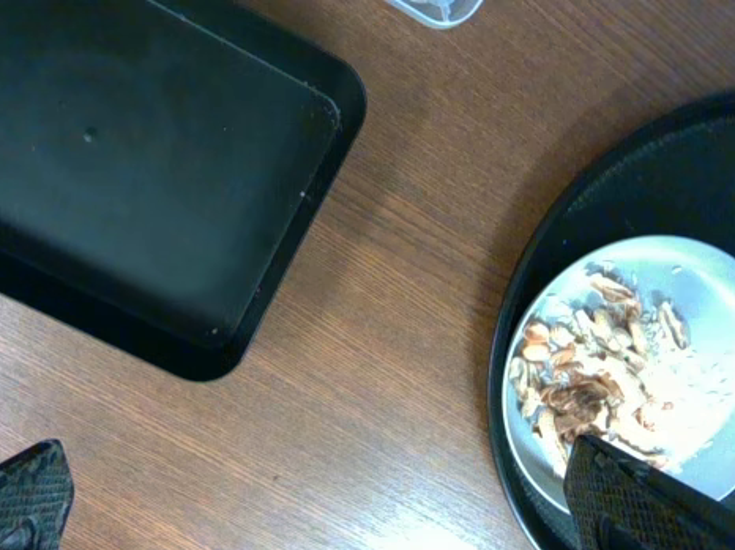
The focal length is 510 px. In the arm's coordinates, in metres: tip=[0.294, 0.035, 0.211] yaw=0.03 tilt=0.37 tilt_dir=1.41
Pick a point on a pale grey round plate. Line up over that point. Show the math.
Pale grey round plate: pixel (680, 270)
Spot straight below the gripper: (295, 305)
Error right in the image ≈ 0.244 m
Error up in the image ≈ 0.024 m
Image right, in the arm's axes = (cos(yaw), sin(yaw)) = (cos(0.03), sin(0.03)) = (1.000, 0.030)
Image up, in the arm's axes = (-sin(yaw), cos(yaw)) = (-0.030, 1.000)
Move = error right × image right + error up × image up = 0.244 × (1.000, 0.030) + 0.024 × (-0.030, 1.000) = (0.243, 0.031) m
Goal = tip + move = (0.294, 0.035) + (0.243, 0.031) = (0.537, 0.066) m
Distance to move = √(0.243² + 0.031²) = 0.245 m
Already lined up (within 0.02 m)? 0.245 ≥ 0.02, so no
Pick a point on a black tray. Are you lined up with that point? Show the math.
Black tray: pixel (712, 178)
Spot straight below the gripper: (295, 305)
Error right in the image ≈ 0.267 m
Error up in the image ≈ 0.082 m
Image right, in the arm's axes = (cos(yaw), sin(yaw)) = (cos(0.03), sin(0.03)) = (1.000, 0.030)
Image up, in the arm's axes = (-sin(yaw), cos(yaw)) = (-0.030, 1.000)
Move = error right × image right + error up × image up = 0.267 × (1.000, 0.030) + 0.082 × (-0.030, 1.000) = (0.265, 0.090) m
Goal = tip + move = (0.294, 0.035) + (0.265, 0.090) = (0.559, 0.125) m
Distance to move = √(0.265² + 0.090²) = 0.280 m
Lined up (within 0.02 m)? 0.280 ≥ 0.02, so no
